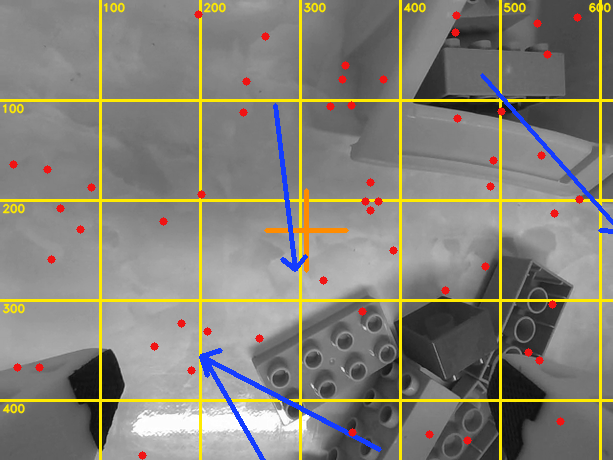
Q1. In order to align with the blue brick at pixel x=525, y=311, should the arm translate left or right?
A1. Right

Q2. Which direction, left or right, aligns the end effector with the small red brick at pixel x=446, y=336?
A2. Right

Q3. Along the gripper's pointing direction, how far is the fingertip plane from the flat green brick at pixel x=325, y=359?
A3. 5.8 cm

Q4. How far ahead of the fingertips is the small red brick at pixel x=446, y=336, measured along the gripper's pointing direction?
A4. 5.6 cm

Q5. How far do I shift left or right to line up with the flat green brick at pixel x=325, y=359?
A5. Right: 1.0 cm

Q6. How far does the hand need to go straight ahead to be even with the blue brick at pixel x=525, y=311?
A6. 8.5 cm

